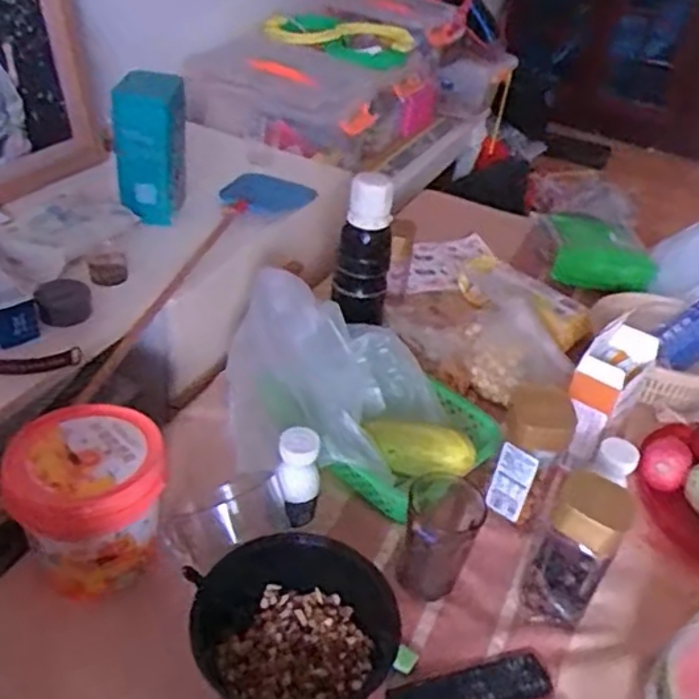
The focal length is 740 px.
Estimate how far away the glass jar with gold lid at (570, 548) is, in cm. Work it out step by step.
Opposite edges: (608, 480), (538, 621)
Actual size ~ 14.8 cm
Size in pixels = sqrt((608 - 538)**2 + (621 - 480)**2) = 157 px
Depth = focal length * actual size / size in pixels = 740 * 14.8 / 157 = 69.8 cm
